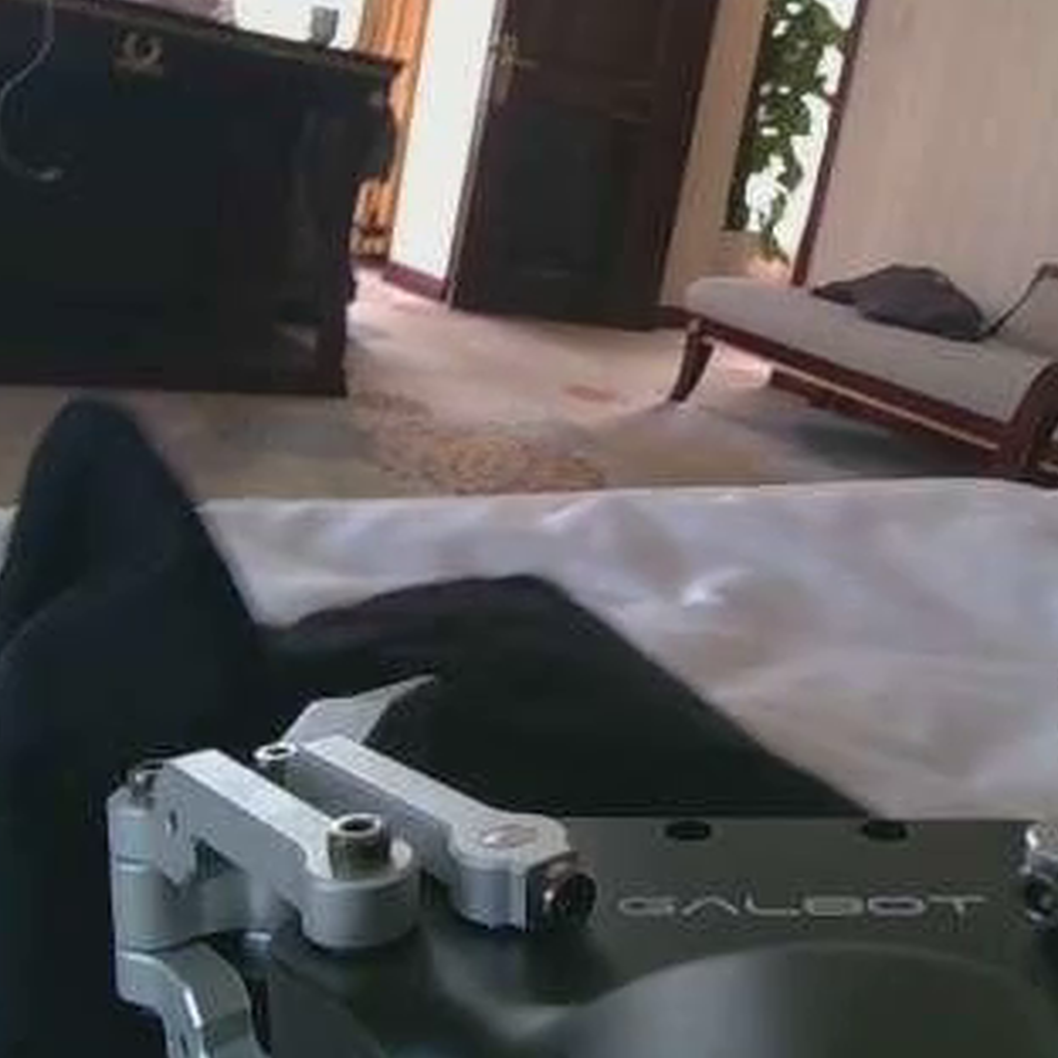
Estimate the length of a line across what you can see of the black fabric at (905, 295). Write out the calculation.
Physical span ~ 42.4 cm
Edge pixels: (841, 281), (980, 312)
Span in the image = sqrt((980 - 841)**2 + (312 - 281)**2) = 142 px
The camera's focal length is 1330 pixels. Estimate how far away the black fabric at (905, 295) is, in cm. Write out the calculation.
Depth = focal length * physical span / span in the image = 1330 * 42.4 / 142 = 397.1 cm
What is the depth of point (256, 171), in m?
2.998
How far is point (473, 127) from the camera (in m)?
4.625
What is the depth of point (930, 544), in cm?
54.1
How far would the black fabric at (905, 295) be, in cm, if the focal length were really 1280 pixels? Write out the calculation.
Depth = focal length * physical span / span in the image = 1280 * 42.4 / 142 = 382.2 cm
